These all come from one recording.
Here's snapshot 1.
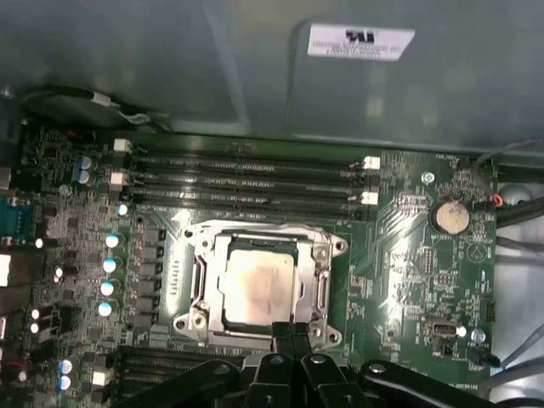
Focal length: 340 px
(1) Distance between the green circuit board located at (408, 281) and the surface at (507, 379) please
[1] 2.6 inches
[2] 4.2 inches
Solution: 1
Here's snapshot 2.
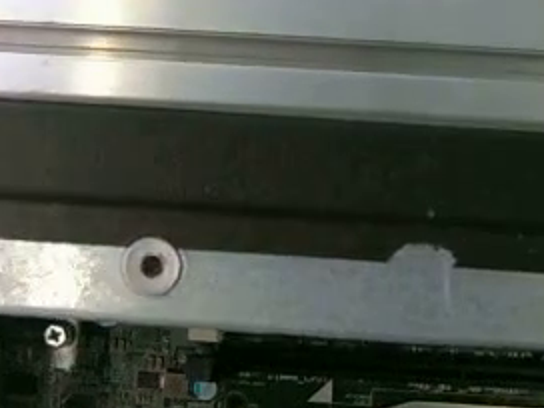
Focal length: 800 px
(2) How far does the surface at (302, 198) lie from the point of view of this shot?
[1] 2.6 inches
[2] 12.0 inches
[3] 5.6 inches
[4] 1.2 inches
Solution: 1
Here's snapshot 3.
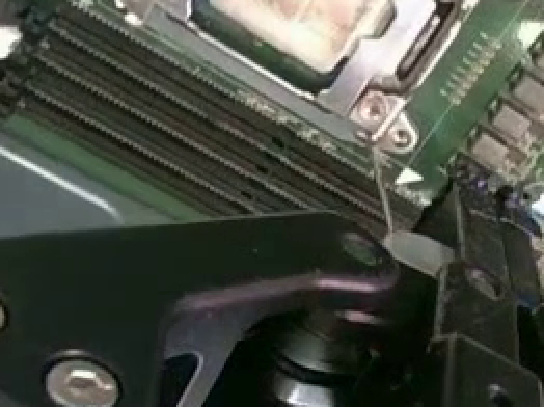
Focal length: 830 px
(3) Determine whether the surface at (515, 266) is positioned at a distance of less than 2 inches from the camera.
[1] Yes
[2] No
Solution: 2
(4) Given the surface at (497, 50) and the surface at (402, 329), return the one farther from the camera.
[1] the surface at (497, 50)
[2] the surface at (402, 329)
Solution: 1
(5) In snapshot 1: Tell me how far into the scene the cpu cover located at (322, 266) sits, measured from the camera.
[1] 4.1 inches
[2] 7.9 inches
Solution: 2
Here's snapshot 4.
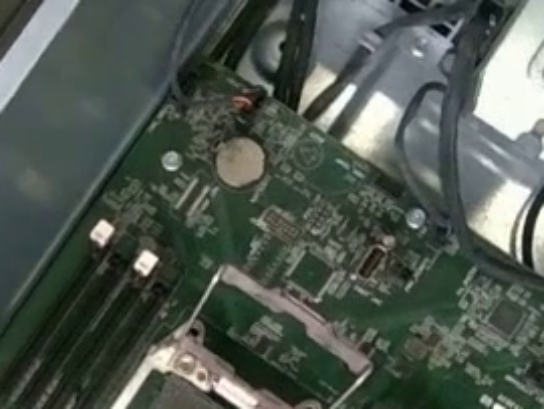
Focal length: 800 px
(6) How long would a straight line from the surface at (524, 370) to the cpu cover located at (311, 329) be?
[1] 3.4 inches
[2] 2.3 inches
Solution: 1
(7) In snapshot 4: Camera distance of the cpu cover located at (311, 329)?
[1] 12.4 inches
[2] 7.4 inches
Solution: 1
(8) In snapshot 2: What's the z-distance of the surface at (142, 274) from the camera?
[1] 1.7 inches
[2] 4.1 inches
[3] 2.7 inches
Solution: 3
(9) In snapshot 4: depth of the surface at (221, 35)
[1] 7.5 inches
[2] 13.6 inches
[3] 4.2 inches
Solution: 2
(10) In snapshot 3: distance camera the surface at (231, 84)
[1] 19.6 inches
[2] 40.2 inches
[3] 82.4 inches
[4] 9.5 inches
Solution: 4
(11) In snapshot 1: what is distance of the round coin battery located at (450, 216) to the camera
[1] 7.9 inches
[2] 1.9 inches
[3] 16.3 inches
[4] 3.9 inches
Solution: 1
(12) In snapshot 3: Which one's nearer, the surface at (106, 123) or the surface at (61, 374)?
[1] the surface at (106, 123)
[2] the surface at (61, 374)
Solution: 2
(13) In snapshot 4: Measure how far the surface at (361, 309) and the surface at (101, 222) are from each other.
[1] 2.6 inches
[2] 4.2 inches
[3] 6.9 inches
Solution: 2
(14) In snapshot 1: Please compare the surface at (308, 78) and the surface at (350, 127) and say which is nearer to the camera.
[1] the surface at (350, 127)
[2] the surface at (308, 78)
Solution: 2
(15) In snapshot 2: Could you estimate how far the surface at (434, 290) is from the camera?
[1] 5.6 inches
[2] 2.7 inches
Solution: 2
